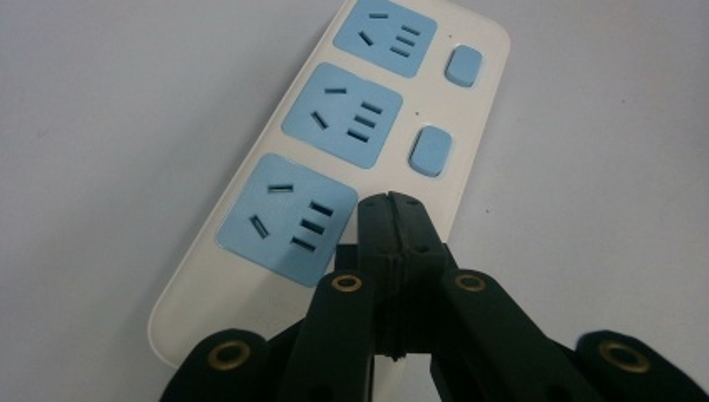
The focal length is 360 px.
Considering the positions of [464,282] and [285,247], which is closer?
[464,282]

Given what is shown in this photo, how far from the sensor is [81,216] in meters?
0.132

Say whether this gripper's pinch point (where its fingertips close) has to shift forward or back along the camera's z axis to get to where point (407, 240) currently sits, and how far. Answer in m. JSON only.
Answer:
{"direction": "back", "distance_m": 0.033}

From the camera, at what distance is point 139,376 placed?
4.63 inches

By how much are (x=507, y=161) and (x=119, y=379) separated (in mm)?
170

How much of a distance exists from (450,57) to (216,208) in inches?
4.10

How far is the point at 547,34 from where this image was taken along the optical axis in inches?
7.67

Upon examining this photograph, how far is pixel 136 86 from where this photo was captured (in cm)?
15.3

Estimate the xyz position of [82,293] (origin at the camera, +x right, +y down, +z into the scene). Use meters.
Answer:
(-0.093, 0.032, 0.124)

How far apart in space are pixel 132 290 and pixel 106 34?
116 millimetres

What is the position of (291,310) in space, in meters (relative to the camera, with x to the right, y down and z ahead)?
(-0.018, 0.031, 0.103)

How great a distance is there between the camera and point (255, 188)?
0.114 meters

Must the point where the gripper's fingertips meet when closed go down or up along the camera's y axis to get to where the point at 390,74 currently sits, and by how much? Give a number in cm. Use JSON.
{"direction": "up", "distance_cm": 5.5}

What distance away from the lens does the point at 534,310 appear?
0.464 feet

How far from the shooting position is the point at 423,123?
0.130 metres

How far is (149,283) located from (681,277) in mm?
214

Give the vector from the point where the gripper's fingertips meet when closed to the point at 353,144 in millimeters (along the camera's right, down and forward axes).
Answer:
(-10, -27, 10)

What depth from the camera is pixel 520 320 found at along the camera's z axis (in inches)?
2.42

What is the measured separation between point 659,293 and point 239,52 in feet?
0.689

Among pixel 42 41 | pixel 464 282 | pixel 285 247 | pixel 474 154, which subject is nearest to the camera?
pixel 464 282

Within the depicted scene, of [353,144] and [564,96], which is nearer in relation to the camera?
[353,144]

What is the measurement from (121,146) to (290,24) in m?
0.094

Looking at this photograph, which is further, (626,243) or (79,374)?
(626,243)

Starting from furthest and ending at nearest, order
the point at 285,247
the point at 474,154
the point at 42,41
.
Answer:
1. the point at 42,41
2. the point at 474,154
3. the point at 285,247

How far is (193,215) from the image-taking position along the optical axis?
13.8 cm

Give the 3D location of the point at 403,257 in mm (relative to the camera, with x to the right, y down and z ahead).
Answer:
(10, 12, 77)

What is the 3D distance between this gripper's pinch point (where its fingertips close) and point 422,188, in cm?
1.9
